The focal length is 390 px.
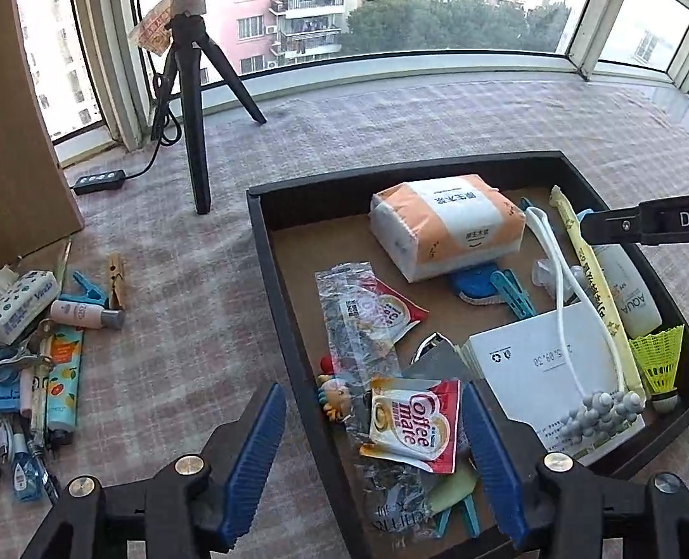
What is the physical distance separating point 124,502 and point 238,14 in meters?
0.52

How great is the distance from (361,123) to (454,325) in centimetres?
28.7

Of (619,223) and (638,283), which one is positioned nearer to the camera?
(619,223)

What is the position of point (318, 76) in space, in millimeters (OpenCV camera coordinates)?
(-41, -286, 497)

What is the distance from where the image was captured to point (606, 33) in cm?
57.5

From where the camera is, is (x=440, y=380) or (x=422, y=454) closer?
(x=422, y=454)

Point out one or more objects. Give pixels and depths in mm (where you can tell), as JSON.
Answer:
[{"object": "black tray", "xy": [279, 299], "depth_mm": 258}, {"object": "ring light tripod", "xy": [190, 108]}, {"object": "coffee mate sachet", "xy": [413, 422], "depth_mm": 225}, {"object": "orange-white tissue pack", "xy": [444, 230], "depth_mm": 278}, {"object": "clear plastic wrapper", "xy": [358, 324]}, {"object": "white booklet", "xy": [533, 369], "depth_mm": 243}]

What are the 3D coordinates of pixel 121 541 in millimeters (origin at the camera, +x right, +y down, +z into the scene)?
(-52, 59, 63)

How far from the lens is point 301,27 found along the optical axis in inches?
17.82

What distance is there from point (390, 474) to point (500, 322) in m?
0.16

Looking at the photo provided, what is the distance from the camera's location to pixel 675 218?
0.395 feet

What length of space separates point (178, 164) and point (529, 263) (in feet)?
1.27

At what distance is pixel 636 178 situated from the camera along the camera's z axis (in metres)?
0.46

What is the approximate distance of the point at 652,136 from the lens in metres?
0.57

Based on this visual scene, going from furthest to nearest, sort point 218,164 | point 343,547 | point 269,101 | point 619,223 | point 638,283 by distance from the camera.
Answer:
point 269,101 → point 218,164 → point 638,283 → point 343,547 → point 619,223

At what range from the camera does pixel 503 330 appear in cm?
25.9

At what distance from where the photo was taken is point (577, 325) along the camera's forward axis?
264 mm

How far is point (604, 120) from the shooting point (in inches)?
22.00
